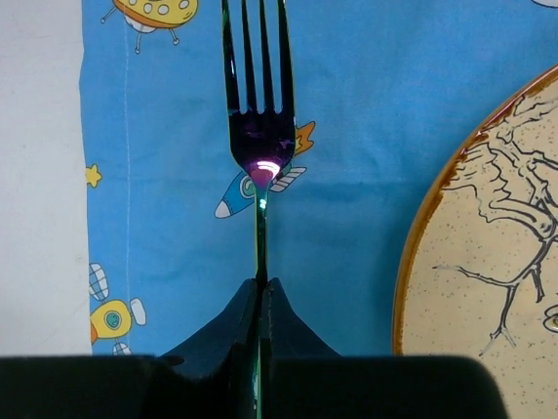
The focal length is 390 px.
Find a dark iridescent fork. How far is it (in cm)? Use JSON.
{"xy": [262, 136], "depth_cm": 13.3}
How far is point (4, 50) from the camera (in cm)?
22.5
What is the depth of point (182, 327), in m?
0.197
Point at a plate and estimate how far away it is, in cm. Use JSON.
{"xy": [493, 282], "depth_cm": 12.9}
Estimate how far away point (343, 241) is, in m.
0.156
